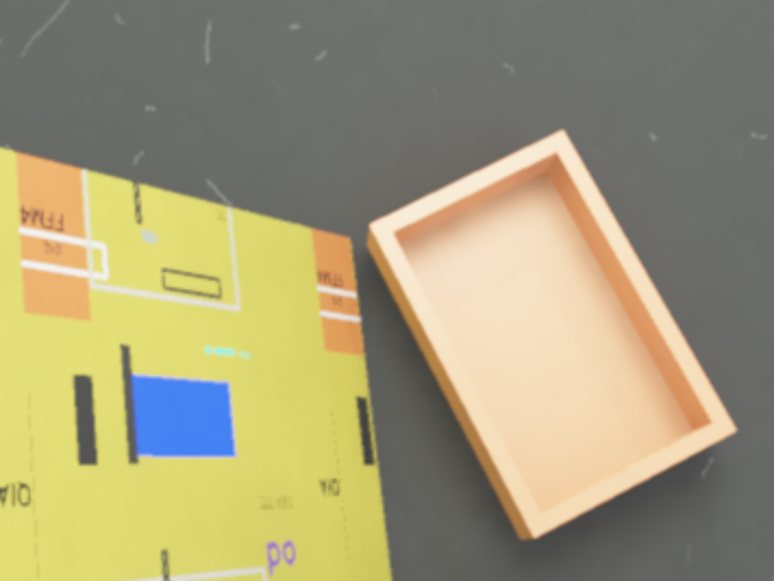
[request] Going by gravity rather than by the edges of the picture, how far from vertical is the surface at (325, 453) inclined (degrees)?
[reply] around 33 degrees
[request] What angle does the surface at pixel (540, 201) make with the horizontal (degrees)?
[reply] around 0 degrees
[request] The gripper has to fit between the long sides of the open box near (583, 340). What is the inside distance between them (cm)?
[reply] around 6.4 cm
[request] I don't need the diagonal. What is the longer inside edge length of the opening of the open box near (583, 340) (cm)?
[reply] around 10.3 cm
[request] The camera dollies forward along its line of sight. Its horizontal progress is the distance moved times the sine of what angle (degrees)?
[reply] around 12 degrees
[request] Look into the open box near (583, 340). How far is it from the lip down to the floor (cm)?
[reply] around 2.5 cm
